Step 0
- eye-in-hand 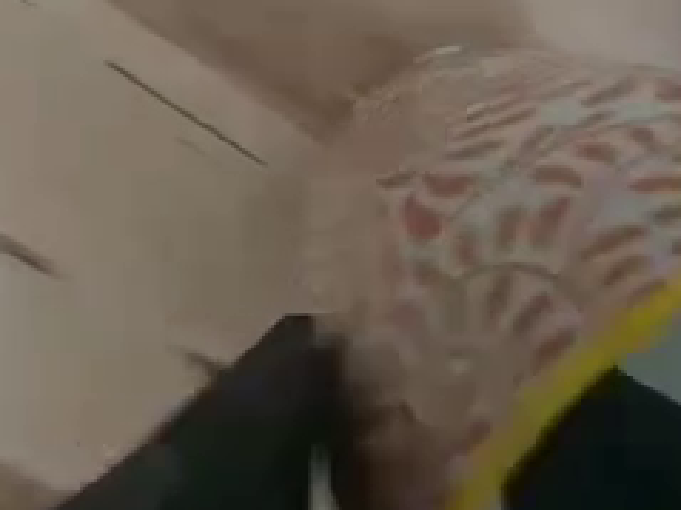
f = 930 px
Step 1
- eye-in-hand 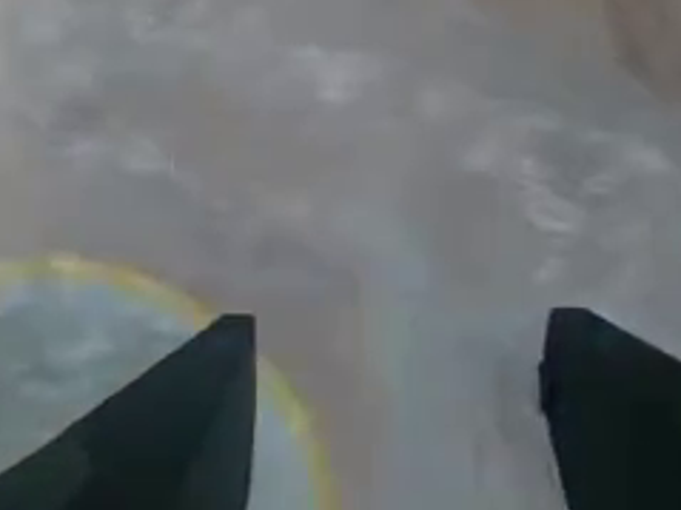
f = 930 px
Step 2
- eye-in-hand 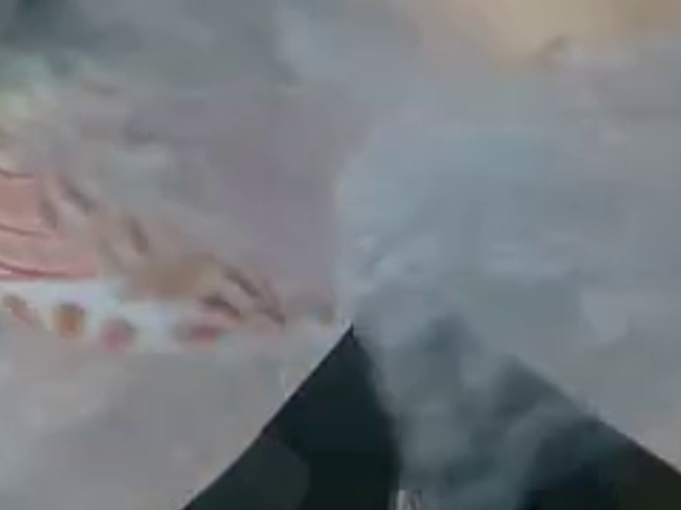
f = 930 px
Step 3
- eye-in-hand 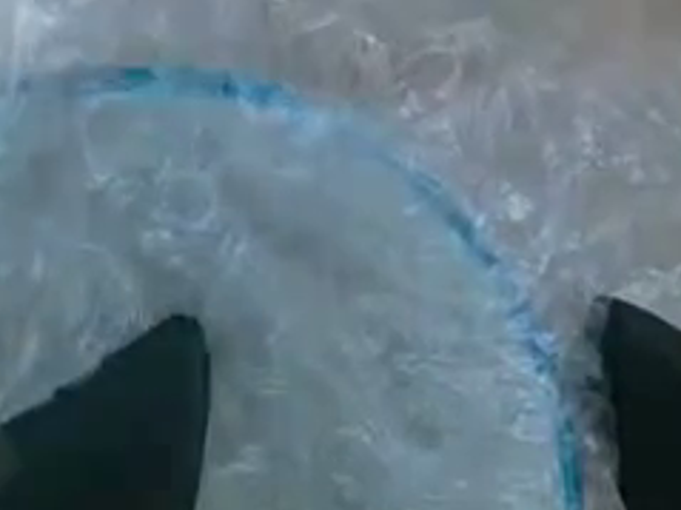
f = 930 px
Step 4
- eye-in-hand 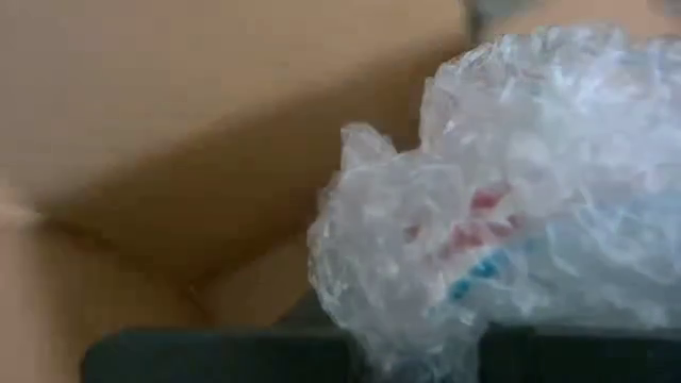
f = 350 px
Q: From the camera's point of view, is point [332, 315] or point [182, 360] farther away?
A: Point [332, 315]
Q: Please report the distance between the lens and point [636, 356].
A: About 34 millimetres
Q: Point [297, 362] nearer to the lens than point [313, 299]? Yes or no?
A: Yes
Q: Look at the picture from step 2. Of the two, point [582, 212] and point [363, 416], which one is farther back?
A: Point [582, 212]
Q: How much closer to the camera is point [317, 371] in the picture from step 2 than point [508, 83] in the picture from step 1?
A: 183 millimetres
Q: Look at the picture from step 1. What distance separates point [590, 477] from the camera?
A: About 95 millimetres
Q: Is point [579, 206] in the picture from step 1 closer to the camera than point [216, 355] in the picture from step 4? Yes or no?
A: No
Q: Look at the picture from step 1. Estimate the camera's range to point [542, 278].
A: About 270 millimetres
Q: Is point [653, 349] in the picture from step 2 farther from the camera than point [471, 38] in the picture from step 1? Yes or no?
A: No
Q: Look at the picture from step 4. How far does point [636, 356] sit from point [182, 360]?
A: About 46 millimetres
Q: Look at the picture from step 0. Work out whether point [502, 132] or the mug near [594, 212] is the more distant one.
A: Point [502, 132]
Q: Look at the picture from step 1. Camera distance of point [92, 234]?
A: About 237 millimetres
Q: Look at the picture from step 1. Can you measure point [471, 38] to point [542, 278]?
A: About 72 millimetres
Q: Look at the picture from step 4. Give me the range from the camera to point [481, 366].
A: About 45 millimetres
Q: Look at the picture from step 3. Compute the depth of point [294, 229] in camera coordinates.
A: About 105 millimetres
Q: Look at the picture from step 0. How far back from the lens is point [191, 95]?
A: About 164 millimetres
